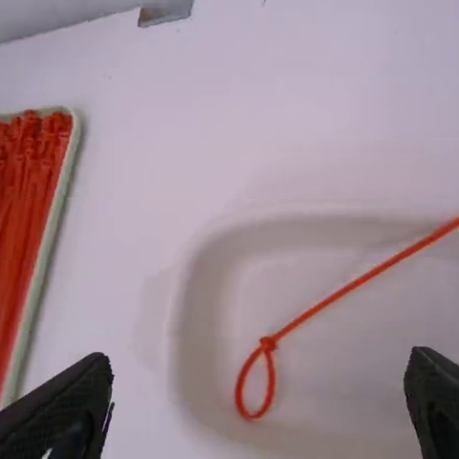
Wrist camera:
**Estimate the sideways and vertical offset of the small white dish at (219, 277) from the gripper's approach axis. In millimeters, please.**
27mm left and 66mm down

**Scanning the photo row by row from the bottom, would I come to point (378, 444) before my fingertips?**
yes

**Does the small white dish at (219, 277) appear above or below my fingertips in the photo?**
above

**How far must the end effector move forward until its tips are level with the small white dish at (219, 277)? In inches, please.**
5.8in

